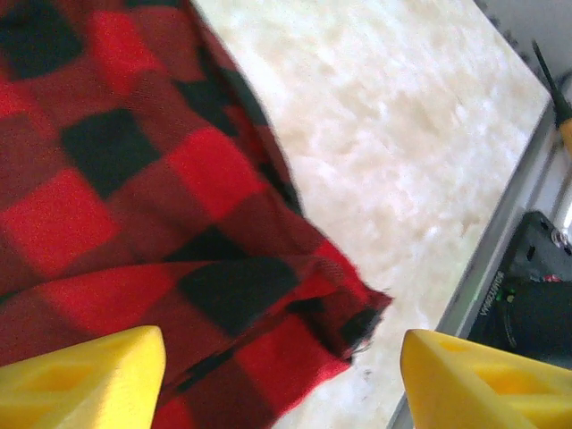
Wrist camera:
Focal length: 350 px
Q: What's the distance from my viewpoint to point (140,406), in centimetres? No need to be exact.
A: 8 centimetres.
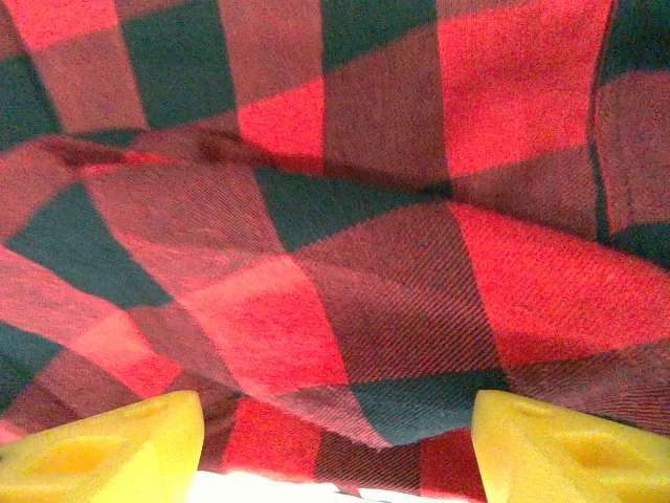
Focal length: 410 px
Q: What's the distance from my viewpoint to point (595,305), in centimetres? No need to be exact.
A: 9 centimetres.
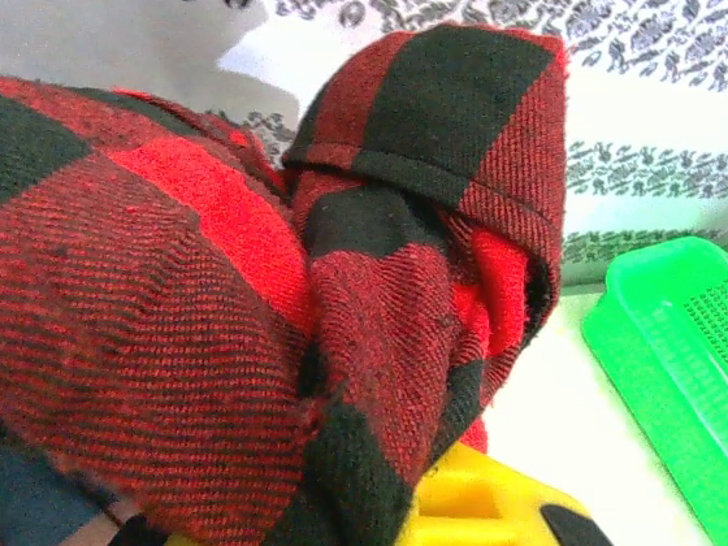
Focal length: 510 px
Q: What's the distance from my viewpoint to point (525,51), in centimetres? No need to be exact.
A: 9 centimetres.
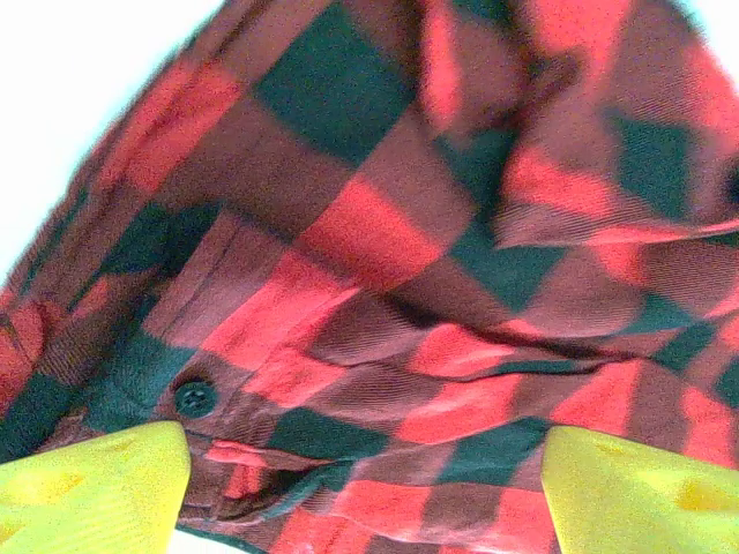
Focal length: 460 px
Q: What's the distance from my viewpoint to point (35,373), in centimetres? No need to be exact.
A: 13 centimetres.
